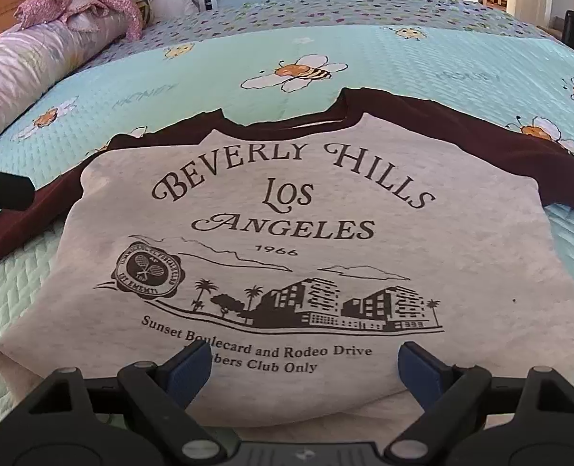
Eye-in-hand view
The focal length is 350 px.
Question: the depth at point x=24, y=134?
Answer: Roughly 61.0 cm.

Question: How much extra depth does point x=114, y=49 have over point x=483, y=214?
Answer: Roughly 88.9 cm.

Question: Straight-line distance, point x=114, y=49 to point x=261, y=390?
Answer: Roughly 142.0 cm.

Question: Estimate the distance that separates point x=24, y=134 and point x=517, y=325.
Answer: Roughly 88.6 cm.

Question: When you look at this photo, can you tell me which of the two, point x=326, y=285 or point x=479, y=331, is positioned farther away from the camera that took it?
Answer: Point x=326, y=285.

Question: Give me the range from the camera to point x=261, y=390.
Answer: Roughly 15.2 cm.

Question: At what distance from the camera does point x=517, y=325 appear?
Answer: Roughly 16.0 cm.

